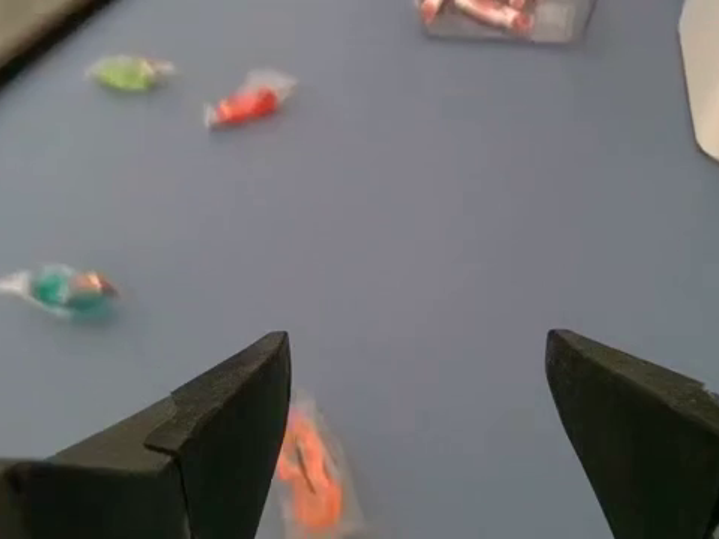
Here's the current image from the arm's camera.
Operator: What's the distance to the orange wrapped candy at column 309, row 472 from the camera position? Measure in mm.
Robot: 194 millimeters.
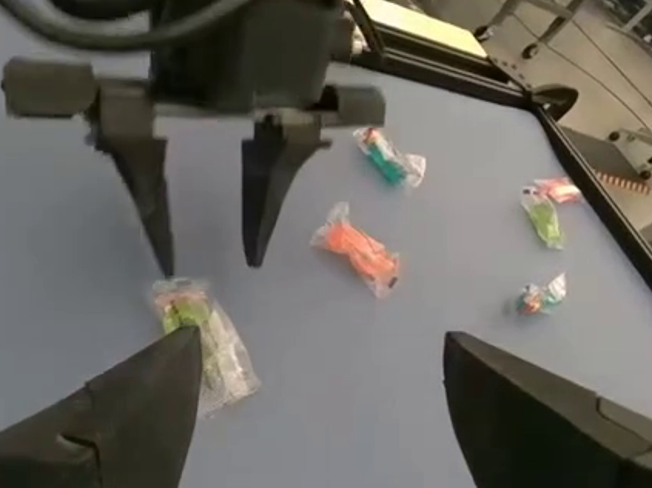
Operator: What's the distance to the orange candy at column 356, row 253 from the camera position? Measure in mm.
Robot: 343 millimeters.
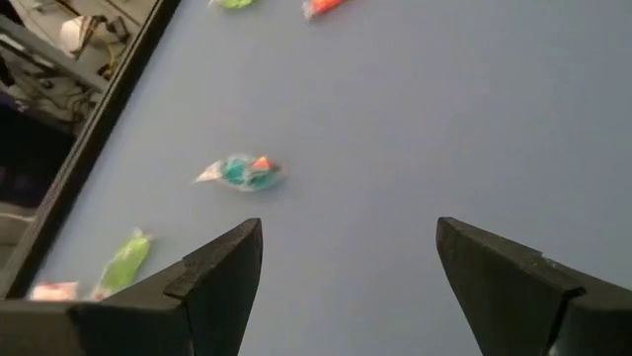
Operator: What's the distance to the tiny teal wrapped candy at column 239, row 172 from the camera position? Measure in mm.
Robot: 231 millimeters.
